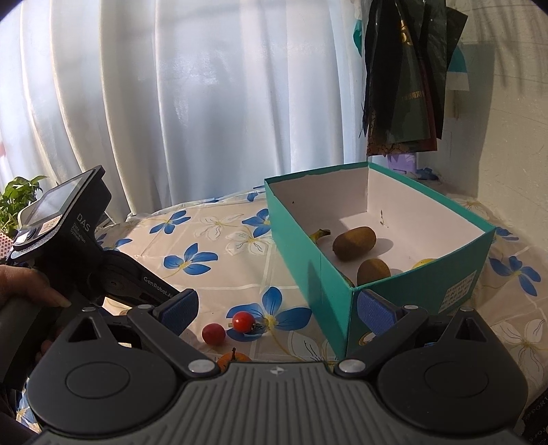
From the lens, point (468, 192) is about 50 cm away.
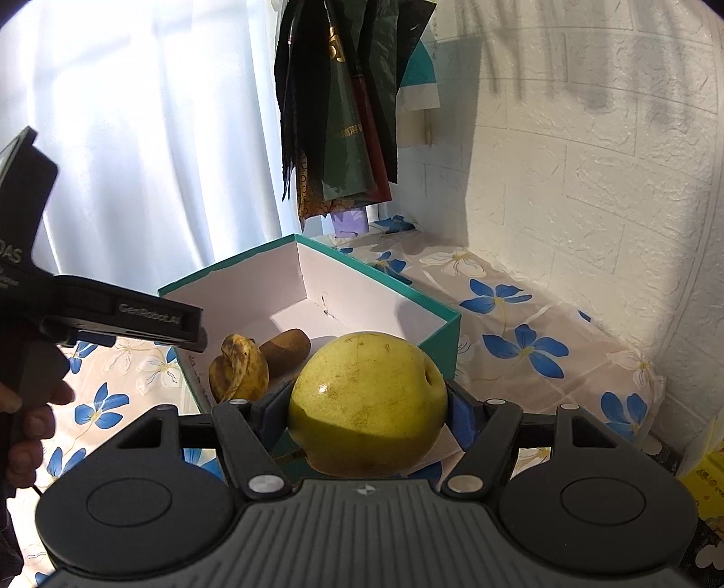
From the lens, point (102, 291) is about 12 cm away.
